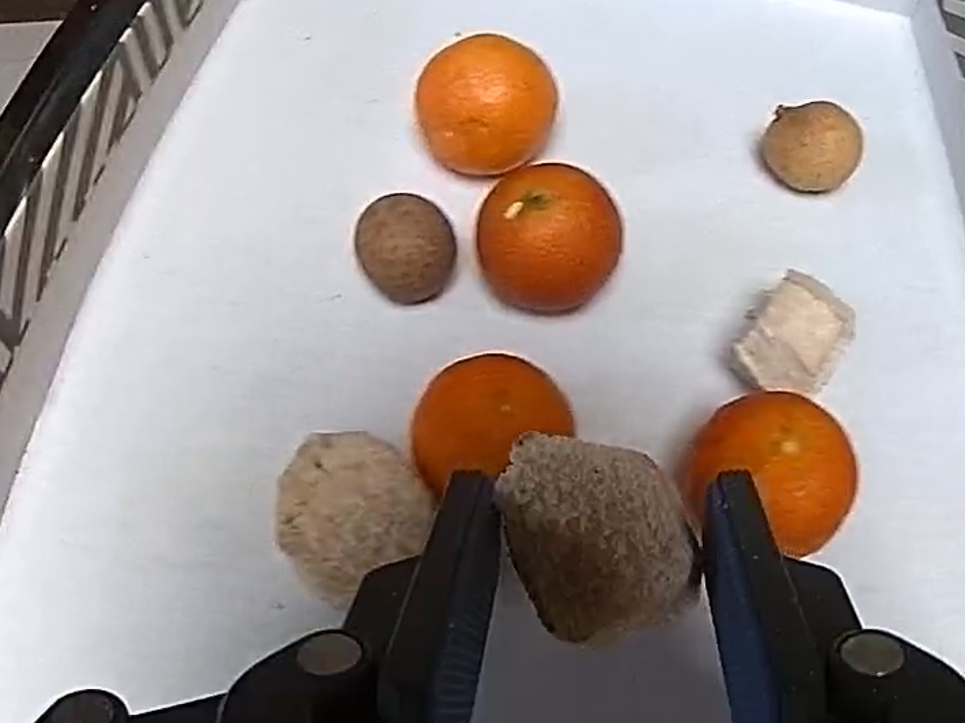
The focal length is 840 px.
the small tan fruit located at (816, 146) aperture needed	2.6 cm
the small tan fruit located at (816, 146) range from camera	20.0 cm
